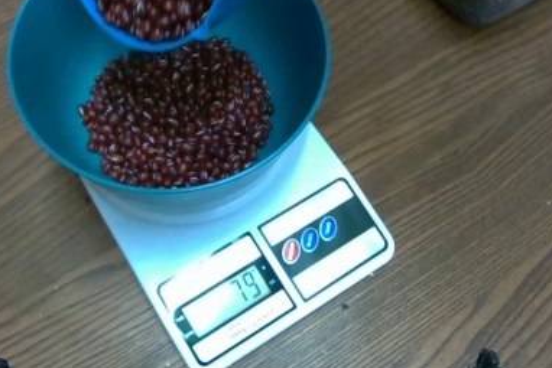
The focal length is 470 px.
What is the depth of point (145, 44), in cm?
23.5
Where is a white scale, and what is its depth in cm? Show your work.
Location: (243, 261)
Endpoints: (140, 282), (342, 164)
Size in the image = sqrt((342 - 140)^2 + (282 - 164)^2) = 234 px
Physical size ≈ 15.2 cm
Depth = focal length * physical size / size in the image = 470 * 15.2 / 234 = 30.5 cm
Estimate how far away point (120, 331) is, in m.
0.295
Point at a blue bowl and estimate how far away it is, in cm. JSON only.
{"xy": [61, 48], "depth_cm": 27.7}
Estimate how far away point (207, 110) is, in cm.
28.5
